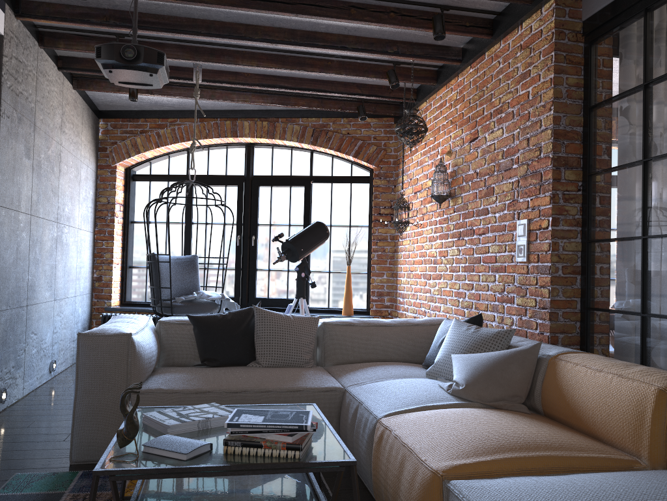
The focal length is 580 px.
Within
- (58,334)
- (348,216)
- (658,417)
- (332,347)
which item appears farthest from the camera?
(348,216)

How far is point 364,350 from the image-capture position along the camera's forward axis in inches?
150

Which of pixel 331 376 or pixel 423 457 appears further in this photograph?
pixel 331 376

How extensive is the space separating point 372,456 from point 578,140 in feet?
6.99

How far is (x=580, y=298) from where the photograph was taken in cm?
327

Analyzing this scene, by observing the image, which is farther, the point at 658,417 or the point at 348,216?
the point at 348,216

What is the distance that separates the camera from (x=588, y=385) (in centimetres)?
230

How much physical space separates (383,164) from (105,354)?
13.1 ft

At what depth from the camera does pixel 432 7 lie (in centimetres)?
379

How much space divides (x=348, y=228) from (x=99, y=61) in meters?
40.9

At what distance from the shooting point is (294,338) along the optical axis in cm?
356

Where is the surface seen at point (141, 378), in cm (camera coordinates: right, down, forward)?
(-100, 64, 299)

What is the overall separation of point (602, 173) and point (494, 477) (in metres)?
1.96

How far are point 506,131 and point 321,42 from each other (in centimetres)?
149

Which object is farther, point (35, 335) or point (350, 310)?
point (350, 310)

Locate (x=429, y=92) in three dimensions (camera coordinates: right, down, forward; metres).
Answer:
(0.85, -1.43, 5.10)

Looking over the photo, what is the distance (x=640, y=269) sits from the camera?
9.29 feet

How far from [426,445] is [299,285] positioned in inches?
135

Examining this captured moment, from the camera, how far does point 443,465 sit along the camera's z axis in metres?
1.87

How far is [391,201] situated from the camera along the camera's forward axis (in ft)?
20.2

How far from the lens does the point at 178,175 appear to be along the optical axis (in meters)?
6.71

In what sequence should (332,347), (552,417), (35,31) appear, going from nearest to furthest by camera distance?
(552,417) → (332,347) → (35,31)

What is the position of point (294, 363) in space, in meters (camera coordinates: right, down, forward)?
(-0.24, 0.67, 3.52)
